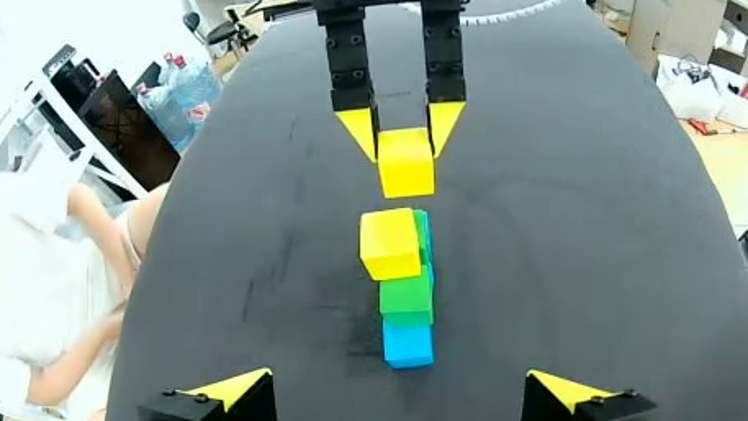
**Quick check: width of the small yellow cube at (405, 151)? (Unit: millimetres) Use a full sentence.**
Side to side, the width of the small yellow cube at (405, 151) is about 31 mm.

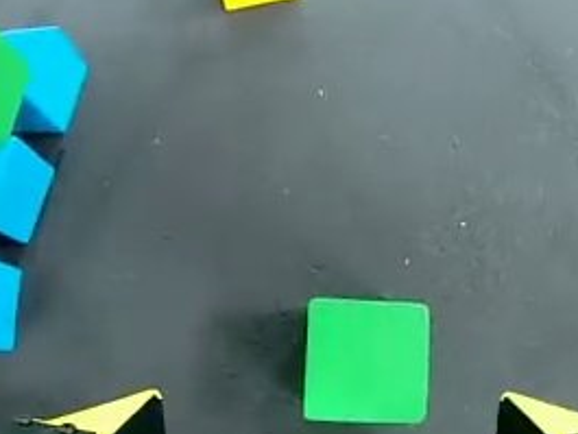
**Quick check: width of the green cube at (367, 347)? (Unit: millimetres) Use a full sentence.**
Side to side, the width of the green cube at (367, 347) is about 29 mm.

